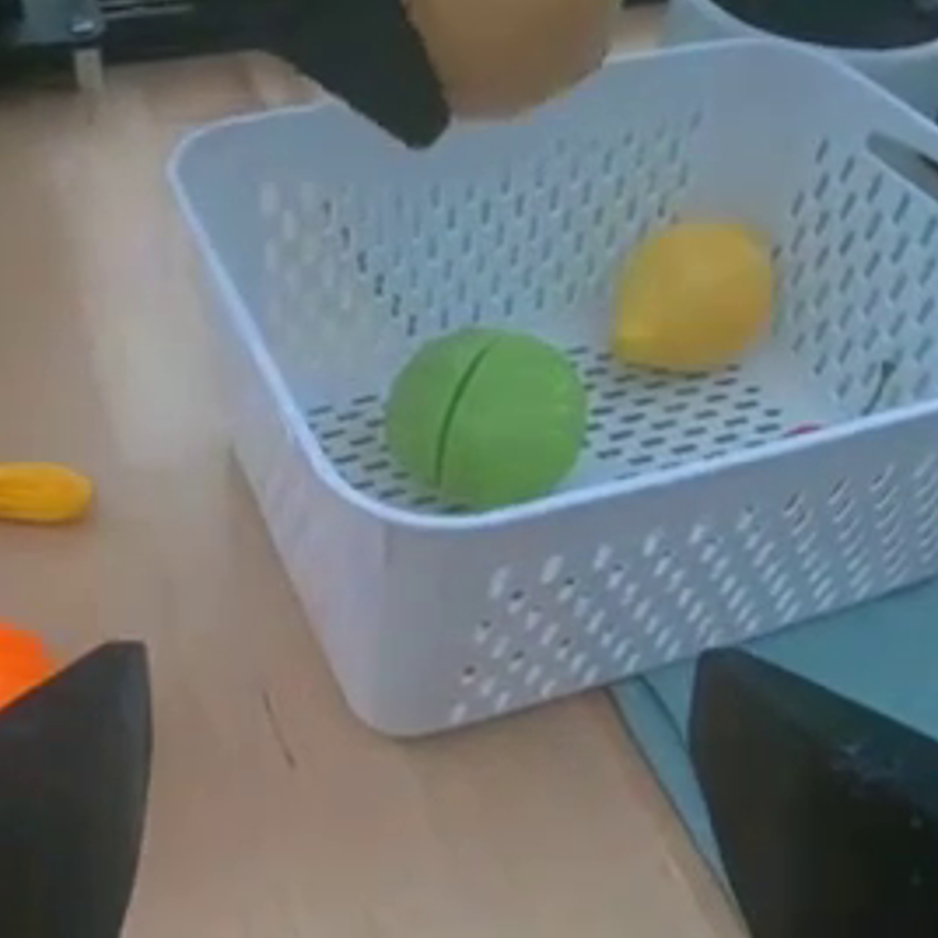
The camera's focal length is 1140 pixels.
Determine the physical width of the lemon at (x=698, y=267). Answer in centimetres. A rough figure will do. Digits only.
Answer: 4
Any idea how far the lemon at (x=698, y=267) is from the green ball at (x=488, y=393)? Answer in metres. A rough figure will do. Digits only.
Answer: 0.09
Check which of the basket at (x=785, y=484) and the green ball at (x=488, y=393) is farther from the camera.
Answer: green ball
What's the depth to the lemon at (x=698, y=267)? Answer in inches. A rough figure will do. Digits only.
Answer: 13
